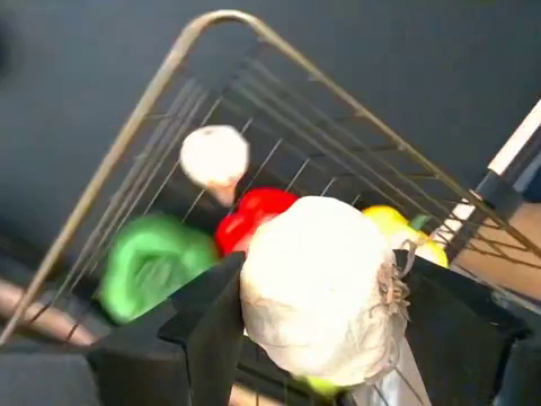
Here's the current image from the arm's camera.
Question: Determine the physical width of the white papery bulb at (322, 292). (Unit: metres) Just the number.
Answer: 0.042

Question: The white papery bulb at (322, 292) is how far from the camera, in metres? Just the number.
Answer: 0.085

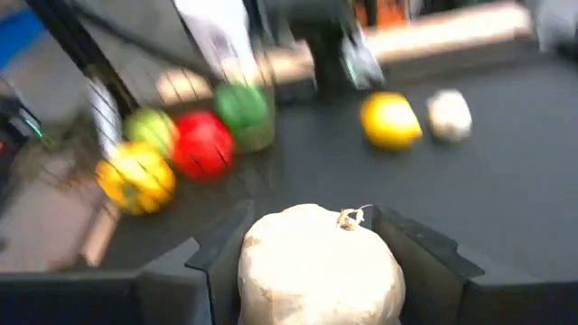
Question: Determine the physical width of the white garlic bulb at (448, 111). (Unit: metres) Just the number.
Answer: 0.050

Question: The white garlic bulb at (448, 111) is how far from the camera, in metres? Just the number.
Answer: 0.366

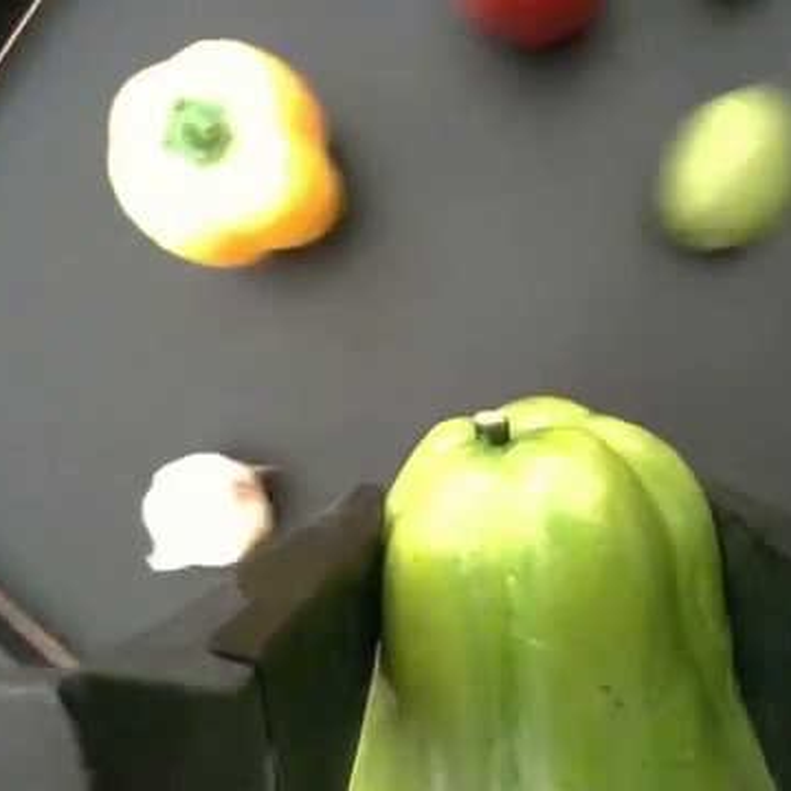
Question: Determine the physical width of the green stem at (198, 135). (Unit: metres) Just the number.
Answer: 0.022

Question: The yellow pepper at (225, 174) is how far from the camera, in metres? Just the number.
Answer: 0.250

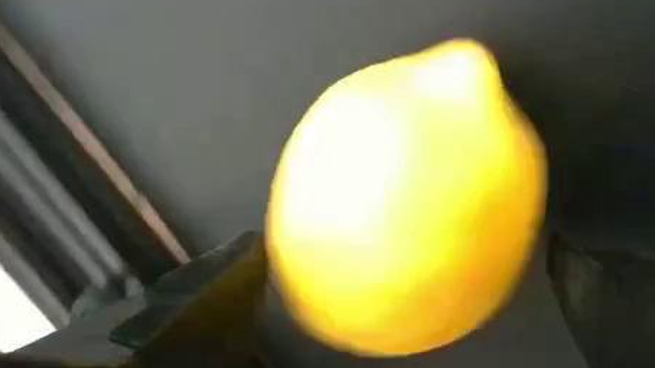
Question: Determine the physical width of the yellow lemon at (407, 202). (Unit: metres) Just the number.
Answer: 0.059

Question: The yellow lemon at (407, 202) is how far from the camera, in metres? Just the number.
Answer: 0.081

